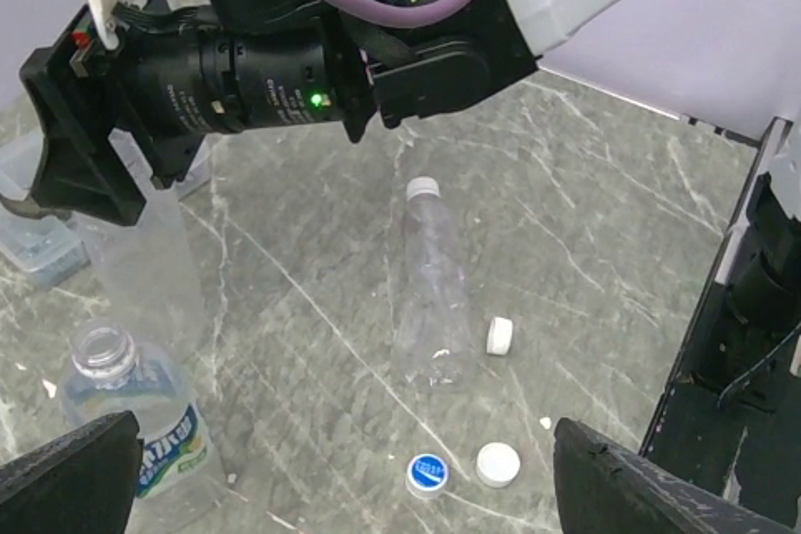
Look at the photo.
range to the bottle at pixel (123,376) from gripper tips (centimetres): 25.3
